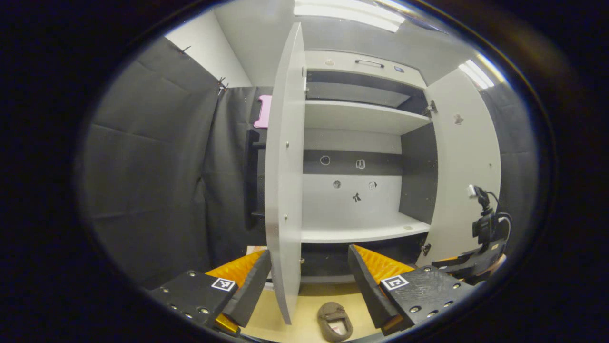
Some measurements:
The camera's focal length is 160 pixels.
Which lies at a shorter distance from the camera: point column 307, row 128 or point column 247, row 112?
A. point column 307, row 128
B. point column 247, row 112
A.

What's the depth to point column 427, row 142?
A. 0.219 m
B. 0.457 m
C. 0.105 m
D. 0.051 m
B.

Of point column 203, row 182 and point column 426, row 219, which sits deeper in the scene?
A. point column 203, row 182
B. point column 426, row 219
A.

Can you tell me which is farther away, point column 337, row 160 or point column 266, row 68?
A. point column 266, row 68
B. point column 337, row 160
A.

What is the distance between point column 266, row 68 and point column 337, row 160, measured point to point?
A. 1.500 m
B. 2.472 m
B.

